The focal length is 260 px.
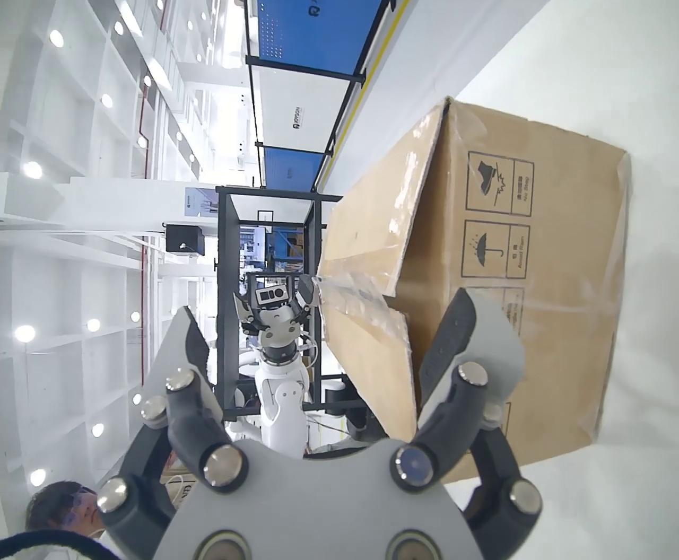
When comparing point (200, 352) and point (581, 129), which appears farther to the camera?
point (581, 129)

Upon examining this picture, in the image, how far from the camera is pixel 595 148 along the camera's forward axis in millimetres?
167

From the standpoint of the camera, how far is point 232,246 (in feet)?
3.145

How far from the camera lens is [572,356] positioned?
176 mm

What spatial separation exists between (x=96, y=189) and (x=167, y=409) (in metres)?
3.766

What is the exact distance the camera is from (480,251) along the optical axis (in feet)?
0.517

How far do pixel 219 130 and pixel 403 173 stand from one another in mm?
6087

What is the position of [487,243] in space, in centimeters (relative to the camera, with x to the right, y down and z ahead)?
(10.0, -2.3, 15.8)

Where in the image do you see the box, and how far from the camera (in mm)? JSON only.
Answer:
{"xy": [559, 283], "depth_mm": 167}

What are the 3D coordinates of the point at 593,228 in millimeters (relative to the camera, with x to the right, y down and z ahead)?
(184, -37, 164)

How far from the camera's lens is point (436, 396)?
0.253 feet

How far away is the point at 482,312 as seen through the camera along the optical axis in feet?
0.284

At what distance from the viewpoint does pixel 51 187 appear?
2488 mm

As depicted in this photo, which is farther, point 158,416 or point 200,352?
point 200,352

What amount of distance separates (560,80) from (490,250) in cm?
21.3

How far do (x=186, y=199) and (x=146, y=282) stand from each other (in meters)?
2.051

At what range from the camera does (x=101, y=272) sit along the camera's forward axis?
3436 millimetres

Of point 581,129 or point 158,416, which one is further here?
point 581,129
